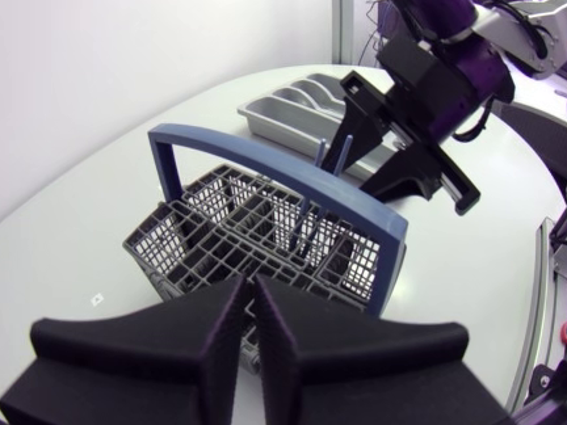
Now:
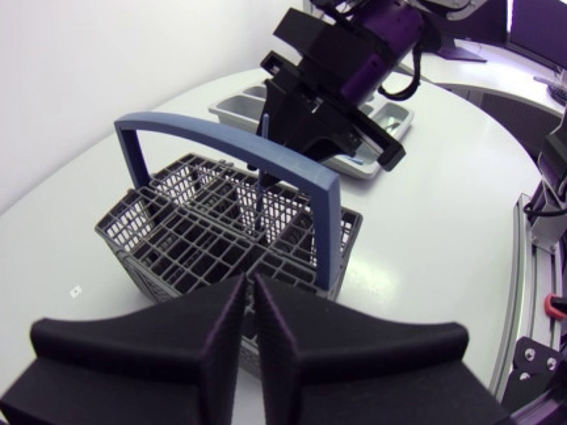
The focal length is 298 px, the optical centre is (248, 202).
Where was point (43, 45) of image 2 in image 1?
[63, 36]
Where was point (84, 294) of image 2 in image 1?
[106, 303]
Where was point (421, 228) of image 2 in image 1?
[450, 248]
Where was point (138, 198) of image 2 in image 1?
[170, 213]
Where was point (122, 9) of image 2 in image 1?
[146, 1]
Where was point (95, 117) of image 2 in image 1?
[115, 112]
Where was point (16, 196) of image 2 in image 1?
[31, 191]
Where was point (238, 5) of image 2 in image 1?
[264, 1]
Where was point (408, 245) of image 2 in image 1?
[437, 266]
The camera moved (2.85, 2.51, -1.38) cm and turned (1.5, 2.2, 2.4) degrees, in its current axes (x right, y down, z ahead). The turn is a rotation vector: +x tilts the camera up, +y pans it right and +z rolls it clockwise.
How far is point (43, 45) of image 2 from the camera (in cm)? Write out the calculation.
Match in image 1: (63, 36)
Lens distortion: too large to triangulate
Depth by eye: about 47.1 cm
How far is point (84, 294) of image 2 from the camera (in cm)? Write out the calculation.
Match in image 1: (106, 303)
Lens distortion: too large to triangulate
Depth by eye: about 35.2 cm
